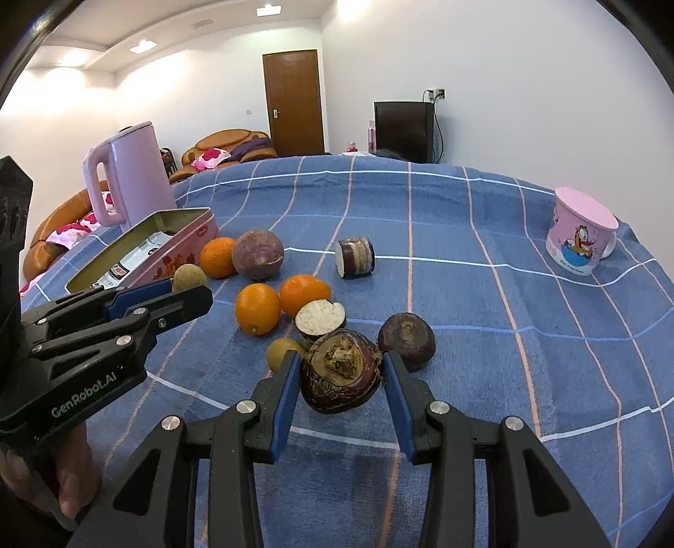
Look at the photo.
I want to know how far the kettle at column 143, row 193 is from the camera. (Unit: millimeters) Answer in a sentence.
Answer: From where the picture was taken, the kettle at column 143, row 193 is about 358 millimeters away.
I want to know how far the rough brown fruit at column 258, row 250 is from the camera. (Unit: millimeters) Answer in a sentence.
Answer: From where the picture was taken, the rough brown fruit at column 258, row 250 is about 216 millimeters away.
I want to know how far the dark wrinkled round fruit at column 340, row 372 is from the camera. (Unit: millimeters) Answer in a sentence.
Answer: From where the picture was taken, the dark wrinkled round fruit at column 340, row 372 is about 105 millimeters away.
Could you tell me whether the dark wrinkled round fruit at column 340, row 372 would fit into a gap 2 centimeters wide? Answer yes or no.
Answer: No
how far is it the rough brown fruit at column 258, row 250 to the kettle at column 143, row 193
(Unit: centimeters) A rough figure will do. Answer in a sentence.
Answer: The segment joining the rough brown fruit at column 258, row 250 and the kettle at column 143, row 193 has a length of 36 centimeters.
